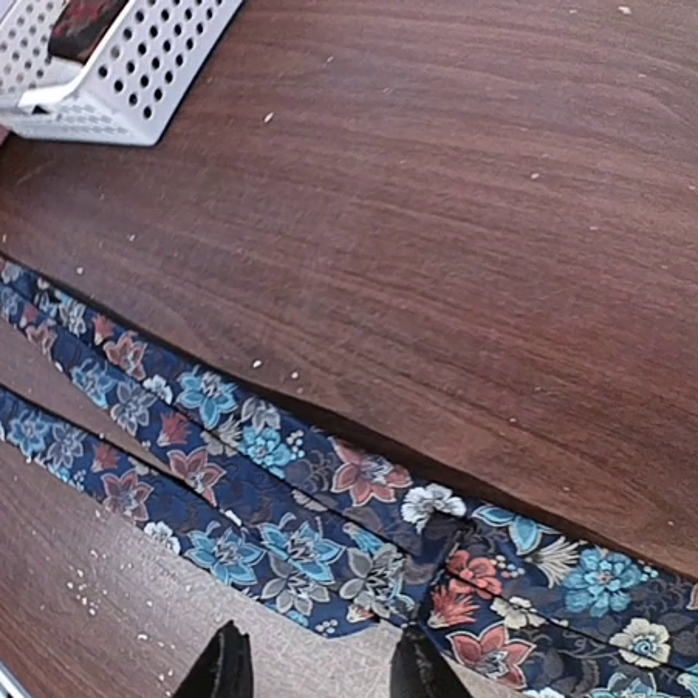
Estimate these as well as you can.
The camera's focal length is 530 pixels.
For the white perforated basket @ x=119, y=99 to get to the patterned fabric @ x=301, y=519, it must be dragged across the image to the right.
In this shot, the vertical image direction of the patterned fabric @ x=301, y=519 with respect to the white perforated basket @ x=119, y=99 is down.
